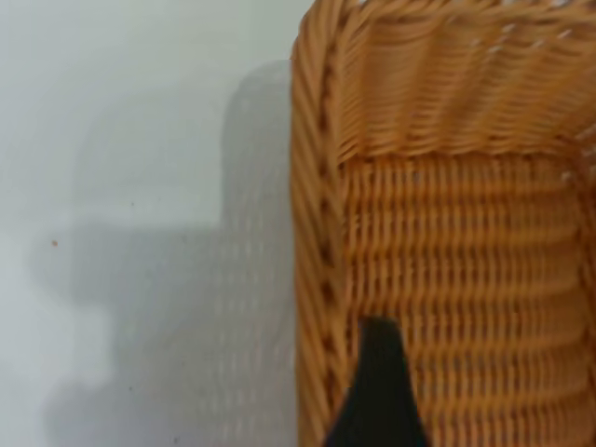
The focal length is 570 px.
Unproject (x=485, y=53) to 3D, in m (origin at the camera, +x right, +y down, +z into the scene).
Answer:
(0.066, -0.065, 0.210)

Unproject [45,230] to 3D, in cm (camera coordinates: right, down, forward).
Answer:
(-9.8, 0.0, 21.7)

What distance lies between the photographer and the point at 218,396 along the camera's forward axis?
0.222 metres

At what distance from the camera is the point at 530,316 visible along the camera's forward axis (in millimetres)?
256

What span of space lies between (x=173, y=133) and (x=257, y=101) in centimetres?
3.9

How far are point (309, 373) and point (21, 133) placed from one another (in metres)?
0.150

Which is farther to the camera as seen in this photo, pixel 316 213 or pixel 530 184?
pixel 530 184

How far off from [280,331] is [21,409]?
0.319ft

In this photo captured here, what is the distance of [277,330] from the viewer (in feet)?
0.760

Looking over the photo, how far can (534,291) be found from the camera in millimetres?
258

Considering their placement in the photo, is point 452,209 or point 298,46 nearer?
point 298,46

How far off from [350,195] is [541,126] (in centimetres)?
9.1

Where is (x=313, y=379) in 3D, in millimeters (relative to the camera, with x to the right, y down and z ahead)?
(2, 40, 154)

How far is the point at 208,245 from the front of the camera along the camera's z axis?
23.1 cm

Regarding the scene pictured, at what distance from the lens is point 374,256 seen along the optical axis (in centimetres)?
24.3

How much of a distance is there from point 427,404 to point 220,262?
4.10 inches

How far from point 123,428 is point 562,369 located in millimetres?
186

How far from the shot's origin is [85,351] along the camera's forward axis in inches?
8.37

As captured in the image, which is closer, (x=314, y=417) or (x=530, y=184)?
(x=314, y=417)

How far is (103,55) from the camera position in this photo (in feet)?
0.772

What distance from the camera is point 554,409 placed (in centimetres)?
25.1
